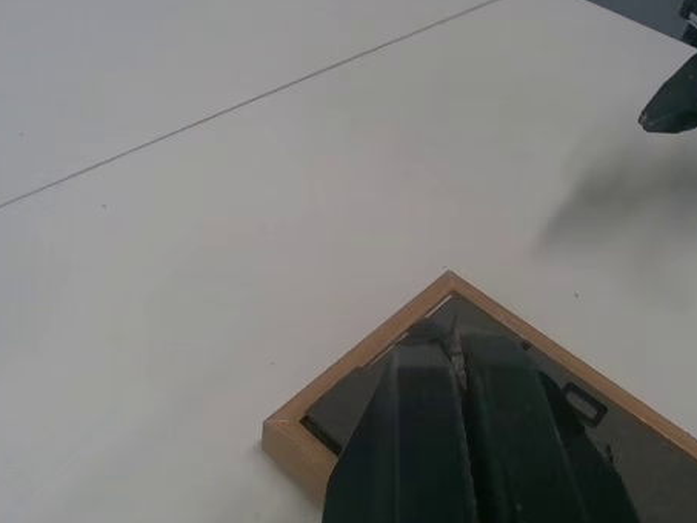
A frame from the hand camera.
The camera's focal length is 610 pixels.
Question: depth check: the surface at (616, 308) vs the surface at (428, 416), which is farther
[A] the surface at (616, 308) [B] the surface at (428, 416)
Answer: [A]

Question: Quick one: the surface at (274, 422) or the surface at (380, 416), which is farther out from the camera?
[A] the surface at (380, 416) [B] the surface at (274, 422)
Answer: [B]

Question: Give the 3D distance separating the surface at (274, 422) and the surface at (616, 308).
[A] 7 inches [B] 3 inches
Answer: [A]

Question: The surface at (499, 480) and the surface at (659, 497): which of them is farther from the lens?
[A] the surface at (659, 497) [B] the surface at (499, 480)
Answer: [A]

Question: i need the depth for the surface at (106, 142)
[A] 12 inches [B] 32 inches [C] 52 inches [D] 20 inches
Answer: [A]

